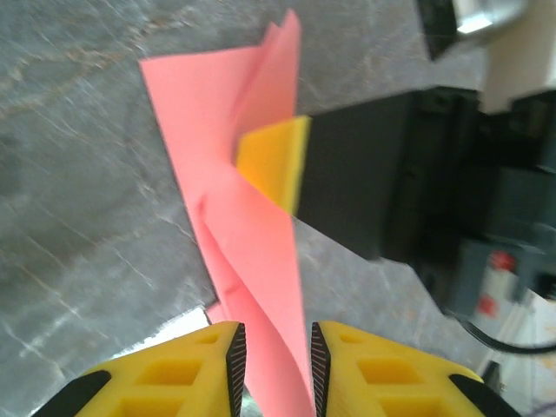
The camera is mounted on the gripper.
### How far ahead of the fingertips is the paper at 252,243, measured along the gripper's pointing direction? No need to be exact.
Approx. 6 cm

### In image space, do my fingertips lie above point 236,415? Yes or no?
Yes

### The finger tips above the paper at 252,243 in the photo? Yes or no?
No

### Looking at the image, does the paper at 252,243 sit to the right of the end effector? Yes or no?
No

